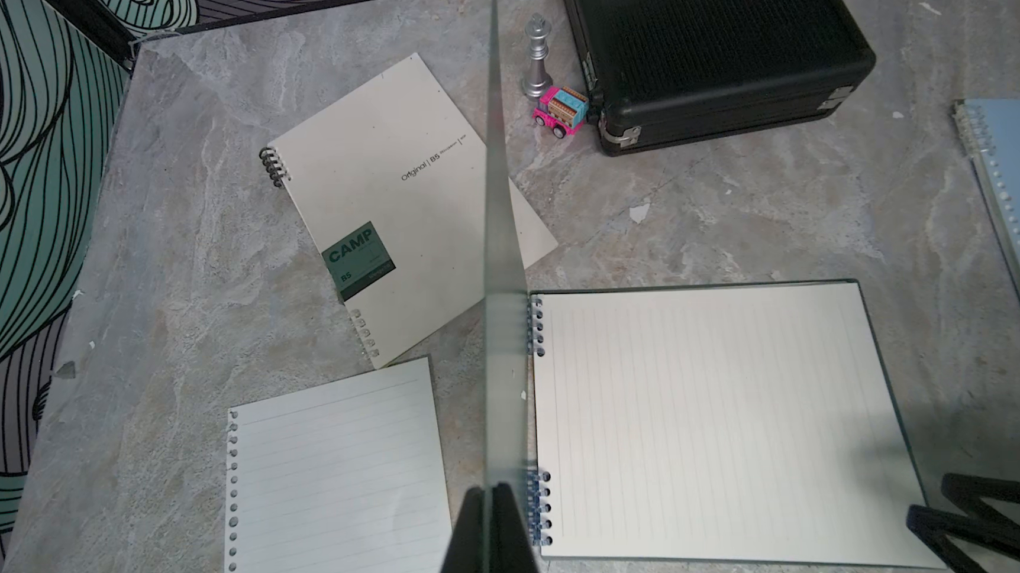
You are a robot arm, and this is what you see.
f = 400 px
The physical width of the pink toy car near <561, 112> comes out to 47 millimeters.
